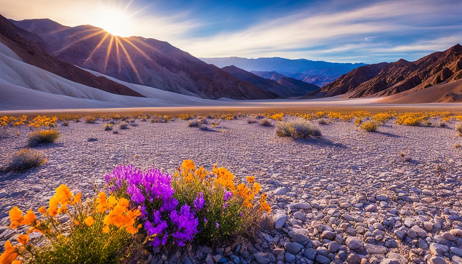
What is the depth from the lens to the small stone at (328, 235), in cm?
318.9
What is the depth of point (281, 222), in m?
3.506
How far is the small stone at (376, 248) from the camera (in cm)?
287.7
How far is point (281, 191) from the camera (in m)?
4.742
